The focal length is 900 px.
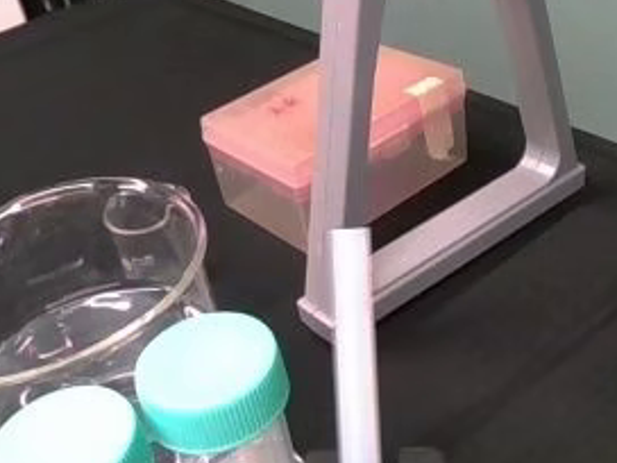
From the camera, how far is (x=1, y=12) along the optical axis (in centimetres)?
169.5

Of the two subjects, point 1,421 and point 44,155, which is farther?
point 44,155

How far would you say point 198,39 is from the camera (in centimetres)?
69.8

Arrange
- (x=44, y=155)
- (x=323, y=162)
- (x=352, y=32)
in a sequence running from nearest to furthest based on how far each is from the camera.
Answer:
(x=352, y=32) → (x=323, y=162) → (x=44, y=155)

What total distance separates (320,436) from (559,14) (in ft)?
1.96

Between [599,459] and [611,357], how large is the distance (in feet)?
0.17

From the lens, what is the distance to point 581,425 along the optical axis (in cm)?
32.9

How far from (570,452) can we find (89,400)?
7.40 inches

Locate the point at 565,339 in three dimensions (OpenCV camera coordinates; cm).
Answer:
(10.4, 4.3, 36.5)

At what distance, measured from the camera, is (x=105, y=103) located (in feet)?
2.08

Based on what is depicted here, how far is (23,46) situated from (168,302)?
1.936 feet

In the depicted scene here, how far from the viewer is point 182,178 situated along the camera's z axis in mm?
526

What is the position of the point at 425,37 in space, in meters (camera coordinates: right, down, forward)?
(0.136, -0.226, 1.024)

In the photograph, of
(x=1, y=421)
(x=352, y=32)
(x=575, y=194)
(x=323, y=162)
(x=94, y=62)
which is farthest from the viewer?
(x=94, y=62)

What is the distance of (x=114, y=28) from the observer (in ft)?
2.47

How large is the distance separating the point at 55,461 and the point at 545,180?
11.83 inches

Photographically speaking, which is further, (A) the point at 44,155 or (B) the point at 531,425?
(A) the point at 44,155

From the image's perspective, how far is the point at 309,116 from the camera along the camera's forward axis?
0.44 metres

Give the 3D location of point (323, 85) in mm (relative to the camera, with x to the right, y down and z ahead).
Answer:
(6, -57, 344)

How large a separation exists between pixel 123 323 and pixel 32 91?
439 millimetres

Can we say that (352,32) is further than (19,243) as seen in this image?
Yes

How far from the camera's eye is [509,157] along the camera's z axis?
483mm

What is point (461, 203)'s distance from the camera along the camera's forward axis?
1.400ft
